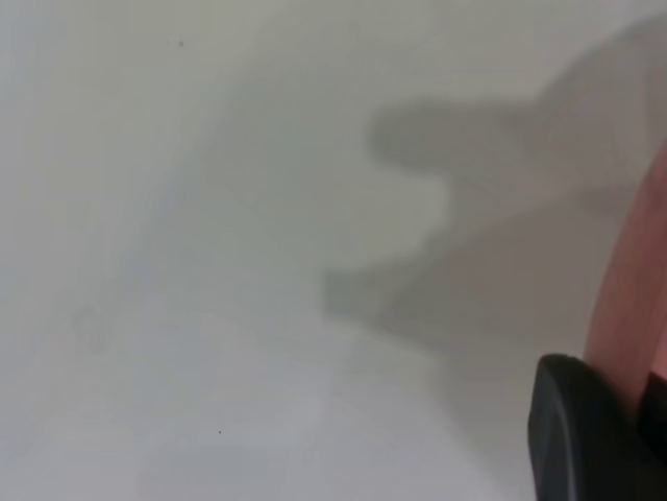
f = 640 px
- Looking at this photo, what's the depth of the spot at pixel (262, 289)? Roughly is fine.
- 32 cm
- What is the distance between the camera and the spot at pixel (354, 260)? Roughly is fine.
- 31 cm
- The spot at pixel (573, 299) — depth? Roughly is fine.
- 30 cm
- Less than 13 cm between the lens and the spot at pixel (637, 23)? (yes/no)
- No
- How far apart are the spot at pixel (74, 177) and the spot at pixel (262, 289) in real space, point to point? Roughly is fine.
- 11 cm
- Estimate the distance between the camera and the spot at pixel (265, 231). Roughly is fine.
- 32 cm
- Depth estimate for the spot at pixel (74, 177), please. Roughly is fine.
- 33 cm
